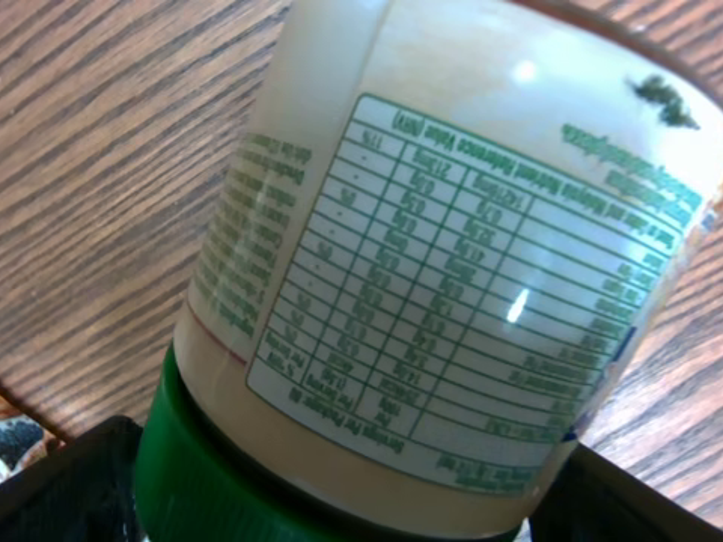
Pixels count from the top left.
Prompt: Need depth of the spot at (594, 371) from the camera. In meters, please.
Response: 0.064

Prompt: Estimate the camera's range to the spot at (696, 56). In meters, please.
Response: 0.107

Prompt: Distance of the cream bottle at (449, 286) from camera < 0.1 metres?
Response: Yes.

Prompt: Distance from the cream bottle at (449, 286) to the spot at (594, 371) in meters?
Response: 0.023

